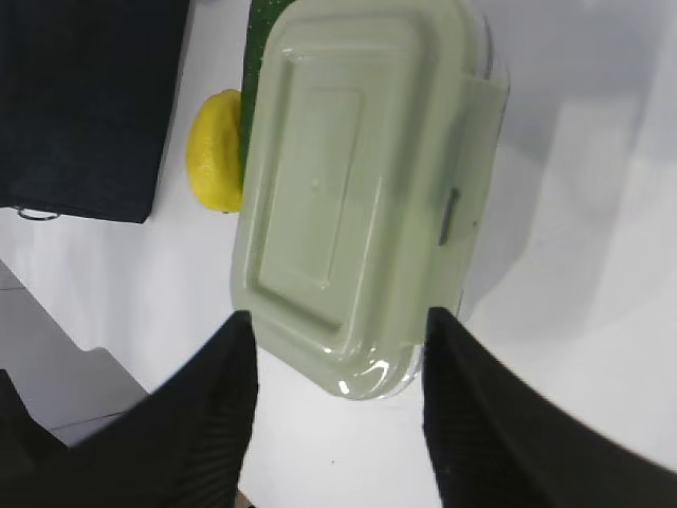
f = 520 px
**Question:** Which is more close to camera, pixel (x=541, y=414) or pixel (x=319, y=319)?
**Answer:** pixel (x=541, y=414)

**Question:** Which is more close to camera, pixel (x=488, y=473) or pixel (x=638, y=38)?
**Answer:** pixel (x=488, y=473)

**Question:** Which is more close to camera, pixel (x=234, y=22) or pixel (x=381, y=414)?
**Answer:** pixel (x=381, y=414)

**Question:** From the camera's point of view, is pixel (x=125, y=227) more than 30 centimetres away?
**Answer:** yes

